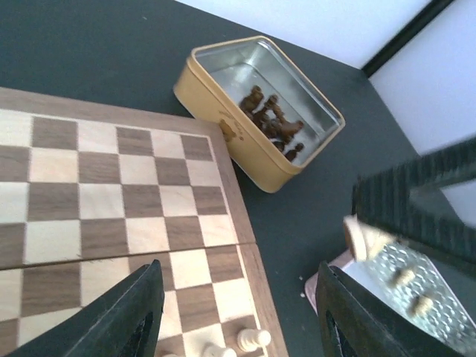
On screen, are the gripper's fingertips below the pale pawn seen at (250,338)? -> no
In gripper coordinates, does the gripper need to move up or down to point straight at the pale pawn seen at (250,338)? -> down
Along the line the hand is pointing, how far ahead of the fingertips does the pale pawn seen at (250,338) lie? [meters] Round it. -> 0.07 meters
